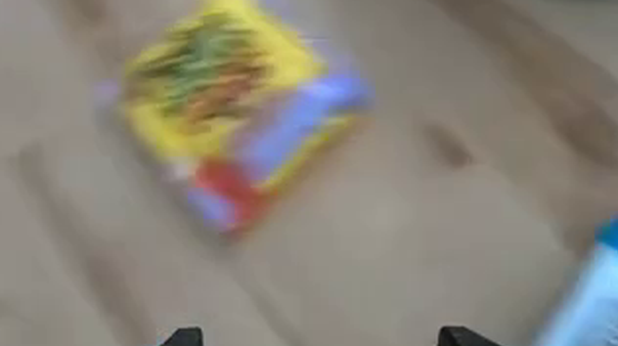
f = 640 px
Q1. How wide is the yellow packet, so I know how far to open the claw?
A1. 68 mm

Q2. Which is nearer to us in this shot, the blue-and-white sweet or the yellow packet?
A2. the blue-and-white sweet

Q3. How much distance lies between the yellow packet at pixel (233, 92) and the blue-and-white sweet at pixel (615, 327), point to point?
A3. 139 mm

